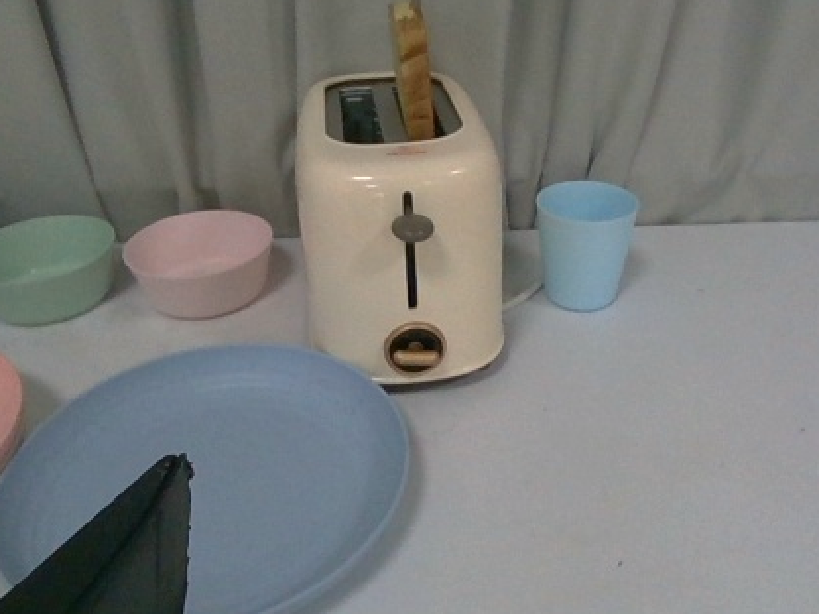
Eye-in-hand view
To line the tool tip up with the blue plate located at (x=209, y=481), do you move up or down in the image? down
What's the sideways correction so the jaws line up with the blue plate located at (x=209, y=481) (metres)? Count left as positive. 0.131
How far must I push the gripper forward so the fingertips line up with the blue plate located at (x=209, y=481) (metres)? 0.265
